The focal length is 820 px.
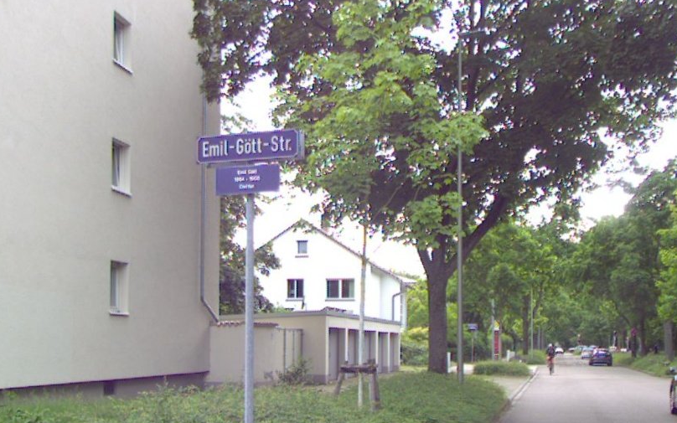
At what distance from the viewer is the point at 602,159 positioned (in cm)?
2213

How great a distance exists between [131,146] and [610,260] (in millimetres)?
47237

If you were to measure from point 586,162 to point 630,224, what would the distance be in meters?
38.7

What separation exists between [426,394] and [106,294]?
27.1 ft

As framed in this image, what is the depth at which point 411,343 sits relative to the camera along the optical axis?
5445 centimetres

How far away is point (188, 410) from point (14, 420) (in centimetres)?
552

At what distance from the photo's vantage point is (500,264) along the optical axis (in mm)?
43270

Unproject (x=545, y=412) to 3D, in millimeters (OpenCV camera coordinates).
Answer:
(4505, 4230, 17981)

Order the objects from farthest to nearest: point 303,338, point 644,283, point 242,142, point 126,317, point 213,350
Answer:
point 644,283 → point 303,338 → point 213,350 → point 126,317 → point 242,142

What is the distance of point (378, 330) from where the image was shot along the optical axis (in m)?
39.9

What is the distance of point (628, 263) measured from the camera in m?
56.6

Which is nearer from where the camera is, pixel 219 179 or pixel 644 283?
pixel 219 179

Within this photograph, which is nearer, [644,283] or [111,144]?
[111,144]

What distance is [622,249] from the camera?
5732 cm

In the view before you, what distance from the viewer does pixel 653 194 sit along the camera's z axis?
5878cm

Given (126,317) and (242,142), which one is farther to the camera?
(126,317)

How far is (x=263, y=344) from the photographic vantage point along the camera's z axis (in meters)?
25.0

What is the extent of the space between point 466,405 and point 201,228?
444 inches

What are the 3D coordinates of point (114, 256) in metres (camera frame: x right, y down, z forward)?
(-5.15, 0.99, 18.63)

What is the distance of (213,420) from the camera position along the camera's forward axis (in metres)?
7.08

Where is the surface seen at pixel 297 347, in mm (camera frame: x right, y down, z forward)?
(-1472, 4610, 28963)

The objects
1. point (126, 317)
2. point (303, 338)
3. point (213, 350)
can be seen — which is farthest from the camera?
point (303, 338)

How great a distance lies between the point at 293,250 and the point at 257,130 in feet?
166
